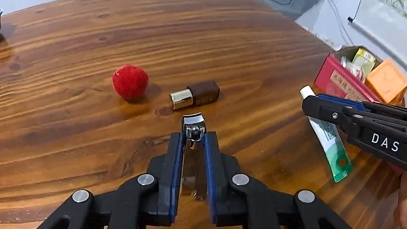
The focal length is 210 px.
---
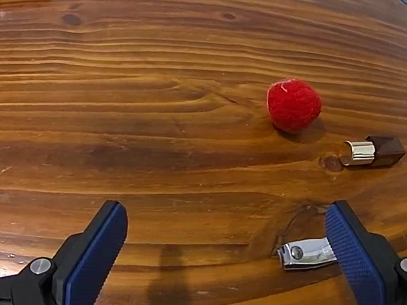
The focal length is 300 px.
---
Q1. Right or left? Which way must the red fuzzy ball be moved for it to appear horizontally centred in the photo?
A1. Left

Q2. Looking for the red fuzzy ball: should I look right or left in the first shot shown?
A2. Left

